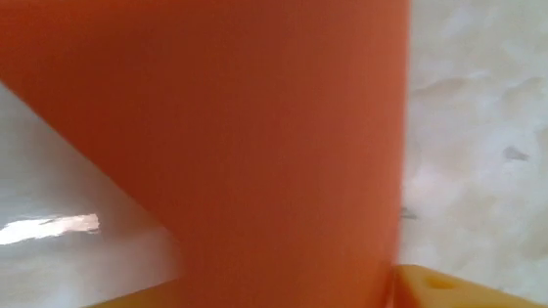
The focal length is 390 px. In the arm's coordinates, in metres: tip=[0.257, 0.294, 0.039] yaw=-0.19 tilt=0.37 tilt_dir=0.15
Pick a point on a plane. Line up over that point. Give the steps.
Plane: pixel (264, 124)
Spot straight below the gripper: (296, 248)
Gap right in the picture ≈ -0.005 m
Gap up in the picture ≈ 0.033 m
Picture right, in the arm's axes = (cos(yaw), sin(yaw)) = (cos(-0.19), sin(-0.19)) = (0.982, -0.189)
Picture up, in the arm's axes = (-sin(yaw), cos(yaw)) = (0.189, 0.982)
Move = gap right × picture right + gap up × picture up = -0.005 × (0.982, -0.189) + 0.033 × (0.189, 0.982) = (0.001, 0.033) m
New position = tip + move = (0.257, 0.294) + (0.001, 0.033) = (0.258, 0.327) m
Length of the move = √(0.001² + 0.033²) = 0.033 m
Lined up already (within 0.02 m)? 0.033 ≥ 0.02, so no
